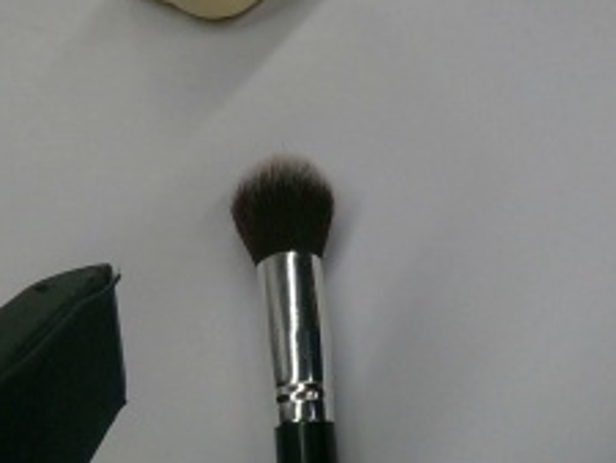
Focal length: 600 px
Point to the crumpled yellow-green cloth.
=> not visible
What's the z-distance of the makeup brush from the camera? Measure in cm. Don't use digits.
=> seventeen centimetres
